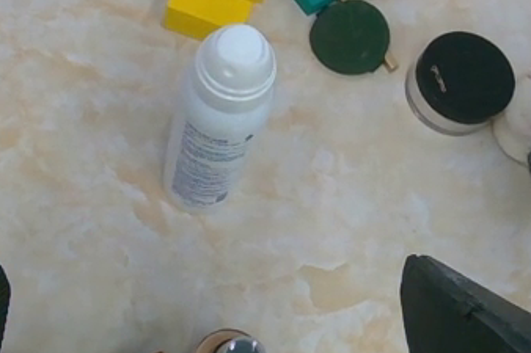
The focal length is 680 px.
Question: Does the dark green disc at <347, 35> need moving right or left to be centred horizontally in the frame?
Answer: Left

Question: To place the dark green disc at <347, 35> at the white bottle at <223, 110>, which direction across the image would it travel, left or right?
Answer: Left

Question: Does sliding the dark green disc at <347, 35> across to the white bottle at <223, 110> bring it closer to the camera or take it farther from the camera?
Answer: Closer

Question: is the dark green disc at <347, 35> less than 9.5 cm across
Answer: Yes

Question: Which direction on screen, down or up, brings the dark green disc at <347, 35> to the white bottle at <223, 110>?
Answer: Down

